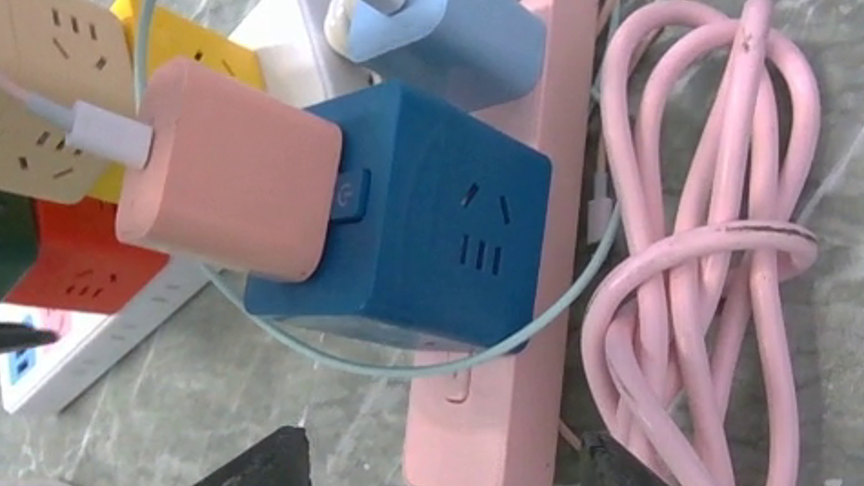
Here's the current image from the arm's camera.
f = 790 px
fingertips to the blue cube located at (x=422, y=284) (inches): 2.3
